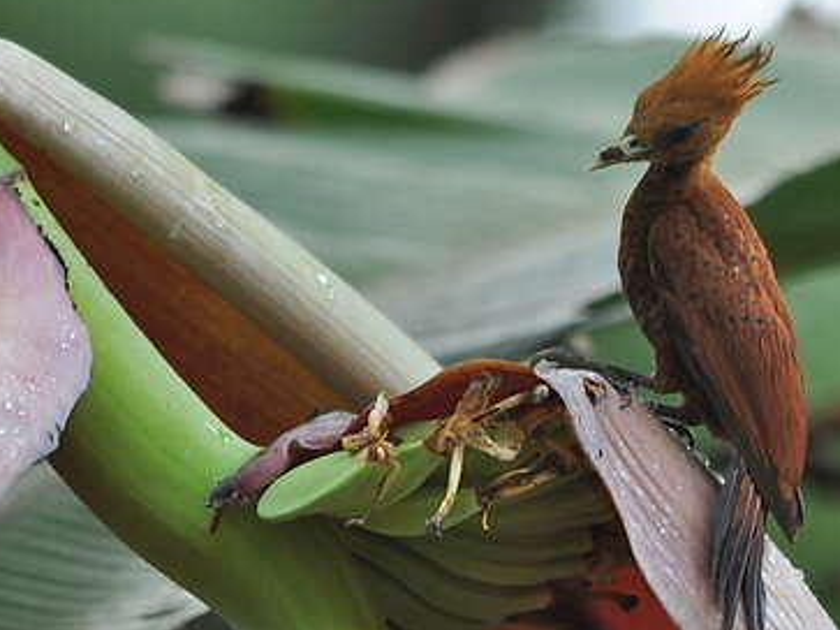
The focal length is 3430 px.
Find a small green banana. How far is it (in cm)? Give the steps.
Position in the image: (350, 480)
Edges: (255, 508), (440, 457)
Span in pixels = sqrt((440 - 255)^2 + (508 - 457)^2) = 192 px
Physical span ≈ 6.4 cm
Distance from the camera = focal length * physical span / span in pixels = 3430 * 6.4 / 192 = 114.3 cm
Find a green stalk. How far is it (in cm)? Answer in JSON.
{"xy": [133, 383], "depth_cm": 116.6}
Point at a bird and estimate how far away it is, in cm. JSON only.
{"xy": [716, 309], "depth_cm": 118.1}
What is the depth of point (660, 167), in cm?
120.5
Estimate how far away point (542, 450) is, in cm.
114.9
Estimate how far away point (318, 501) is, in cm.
114.6
